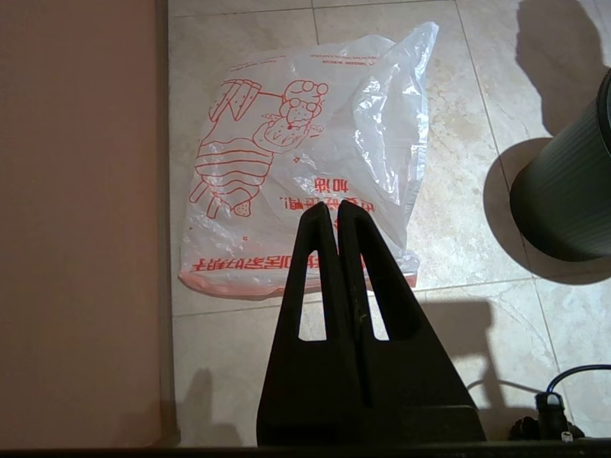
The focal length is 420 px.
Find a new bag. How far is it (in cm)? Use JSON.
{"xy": [302, 159], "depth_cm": 61.4}
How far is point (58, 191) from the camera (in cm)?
38.6
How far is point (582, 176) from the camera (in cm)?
53.5
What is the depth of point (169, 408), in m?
0.65
